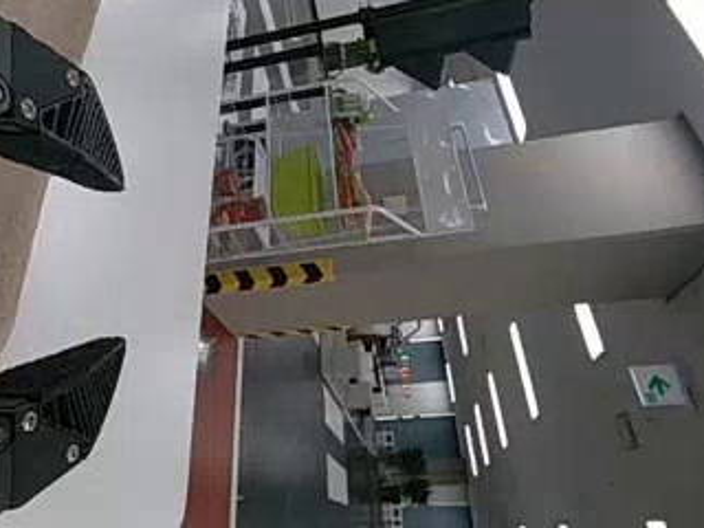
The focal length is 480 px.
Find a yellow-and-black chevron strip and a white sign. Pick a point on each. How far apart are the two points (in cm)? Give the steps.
Yellow-and-black chevron strip: pixel (295, 273), depth ≈ 259.9 cm
White sign: pixel (656, 379), depth ≈ 276.7 cm
Gap across the image ≈ 220.0 cm
Depth gap = 276.7 - 259.9 = 16.8 cm
Total distance = √(gap across the image² + depth gap²) = √(220.0² + 16.8²) = 220.6 cm
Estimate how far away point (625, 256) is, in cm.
241.4
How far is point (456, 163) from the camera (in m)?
2.11
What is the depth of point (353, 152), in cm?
210.1
